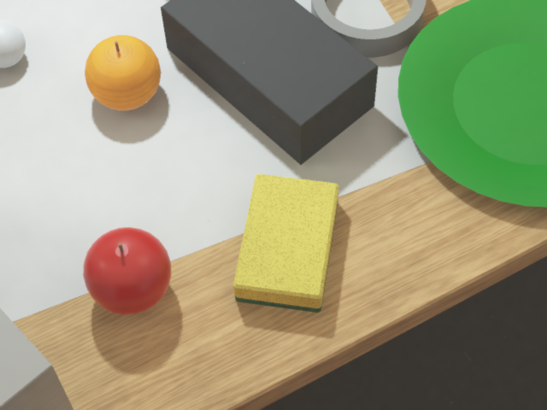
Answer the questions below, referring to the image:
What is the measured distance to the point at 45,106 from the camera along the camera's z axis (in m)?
0.916

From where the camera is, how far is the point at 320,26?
0.884m

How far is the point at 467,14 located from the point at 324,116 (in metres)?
0.179

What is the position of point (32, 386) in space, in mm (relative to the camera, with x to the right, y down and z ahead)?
(-151, 114, 698)

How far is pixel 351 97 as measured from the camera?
86.6cm

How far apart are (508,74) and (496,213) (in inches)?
5.21

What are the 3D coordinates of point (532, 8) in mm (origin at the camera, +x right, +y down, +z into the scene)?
(219, -166, 942)

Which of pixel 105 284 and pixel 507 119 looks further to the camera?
pixel 507 119

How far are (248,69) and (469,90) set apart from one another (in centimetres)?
18.7

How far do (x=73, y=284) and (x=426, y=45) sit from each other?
0.350 m

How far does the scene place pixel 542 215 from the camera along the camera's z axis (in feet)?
2.797

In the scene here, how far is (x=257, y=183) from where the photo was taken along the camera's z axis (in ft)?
2.765

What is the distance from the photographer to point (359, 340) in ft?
2.633

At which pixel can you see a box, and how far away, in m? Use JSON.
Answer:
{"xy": [274, 67], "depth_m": 0.864}

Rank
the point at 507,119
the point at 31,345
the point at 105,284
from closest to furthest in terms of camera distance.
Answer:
the point at 31,345 → the point at 105,284 → the point at 507,119

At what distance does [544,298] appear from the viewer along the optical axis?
4.871ft

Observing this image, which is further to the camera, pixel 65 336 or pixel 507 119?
pixel 507 119

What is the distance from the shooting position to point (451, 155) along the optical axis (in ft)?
2.845
